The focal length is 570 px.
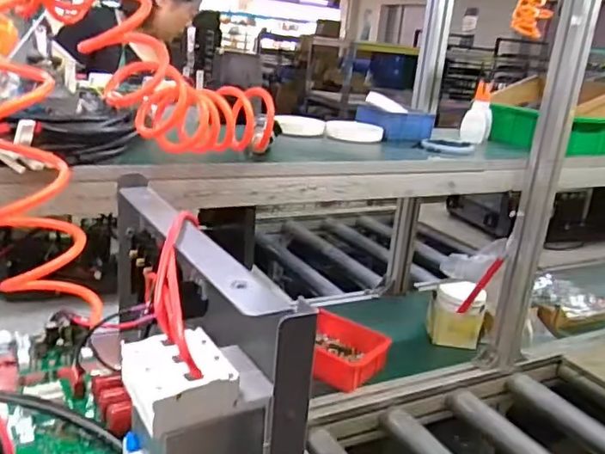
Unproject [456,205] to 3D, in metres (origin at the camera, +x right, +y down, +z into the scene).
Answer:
(0.537, -0.073, 1.989)

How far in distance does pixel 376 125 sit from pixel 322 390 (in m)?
0.48

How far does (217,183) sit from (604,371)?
3.055 ft

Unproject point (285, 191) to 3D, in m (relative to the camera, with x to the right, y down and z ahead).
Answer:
(-0.023, -0.049, 0.788)

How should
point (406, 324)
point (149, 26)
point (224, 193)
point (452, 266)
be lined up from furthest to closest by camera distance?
point (149, 26)
point (452, 266)
point (406, 324)
point (224, 193)

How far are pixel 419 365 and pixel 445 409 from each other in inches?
5.34

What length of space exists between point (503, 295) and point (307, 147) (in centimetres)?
45.3

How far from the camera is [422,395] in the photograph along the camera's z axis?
3.259 ft

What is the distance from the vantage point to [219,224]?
1653 mm

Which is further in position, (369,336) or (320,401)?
(369,336)

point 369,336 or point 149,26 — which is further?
point 149,26

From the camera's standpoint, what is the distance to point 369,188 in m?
0.86

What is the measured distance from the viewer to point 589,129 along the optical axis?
1.11m

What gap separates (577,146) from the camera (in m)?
1.13

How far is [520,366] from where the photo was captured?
112.3 cm

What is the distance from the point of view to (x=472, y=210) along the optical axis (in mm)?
1902

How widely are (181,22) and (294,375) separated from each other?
5.191 ft

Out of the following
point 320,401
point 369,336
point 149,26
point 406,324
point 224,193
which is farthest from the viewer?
point 149,26

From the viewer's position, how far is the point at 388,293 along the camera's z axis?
1.36 m

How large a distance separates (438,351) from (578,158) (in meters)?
0.48

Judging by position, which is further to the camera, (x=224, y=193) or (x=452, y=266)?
(x=452, y=266)

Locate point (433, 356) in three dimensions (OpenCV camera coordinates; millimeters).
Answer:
(260, 257, 1134)

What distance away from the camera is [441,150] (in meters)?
0.97
